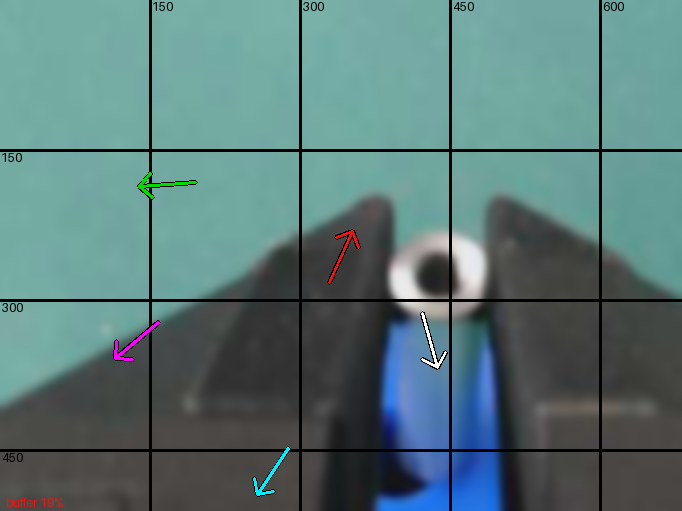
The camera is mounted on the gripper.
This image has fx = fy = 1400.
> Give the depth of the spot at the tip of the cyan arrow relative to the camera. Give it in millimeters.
87
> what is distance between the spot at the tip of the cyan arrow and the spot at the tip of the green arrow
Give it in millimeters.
194
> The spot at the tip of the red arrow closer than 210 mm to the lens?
yep
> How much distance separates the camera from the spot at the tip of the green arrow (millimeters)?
276
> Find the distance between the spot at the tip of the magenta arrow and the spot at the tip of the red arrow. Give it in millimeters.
37
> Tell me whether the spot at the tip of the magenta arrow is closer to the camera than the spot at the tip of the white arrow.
yep
